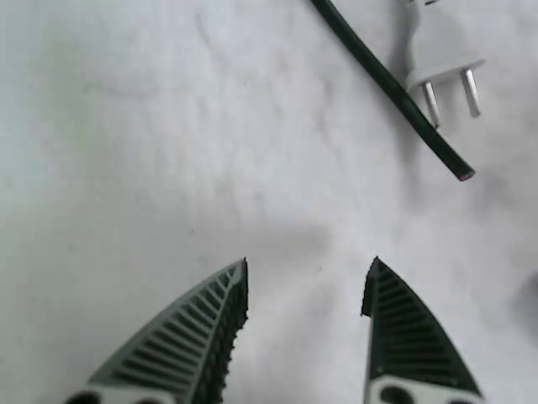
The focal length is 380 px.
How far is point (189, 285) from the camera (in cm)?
15.3
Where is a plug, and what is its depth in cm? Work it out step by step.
Location: (441, 54)
Edge pixels: (408, 63), (481, 64)
Size in the image = sqrt((481 - 408)^2 + (64 - 63)^2) = 73 px
True size: about 2.2 cm
Distance from the camera = focal length * true size / size in the image = 380 * 2.2 / 73 = 11.5 cm
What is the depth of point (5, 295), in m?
0.171
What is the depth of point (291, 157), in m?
0.140
